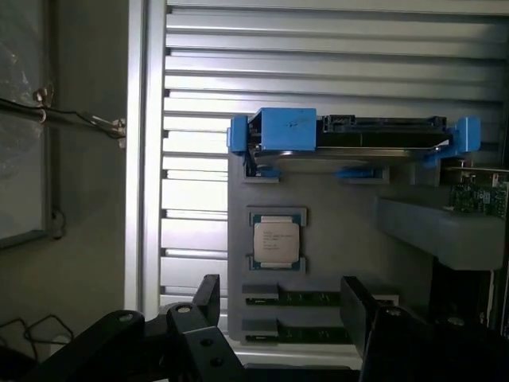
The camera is 31.0 cm above the table.
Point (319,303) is 2.8 cm above the table.
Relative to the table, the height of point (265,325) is 1.8 cm.
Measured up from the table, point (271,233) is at 2.0 cm.
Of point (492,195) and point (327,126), point (492,195) is lower.
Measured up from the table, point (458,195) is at 4.0 cm.
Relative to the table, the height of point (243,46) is 0.0 cm.
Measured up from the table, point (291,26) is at 0.0 cm.
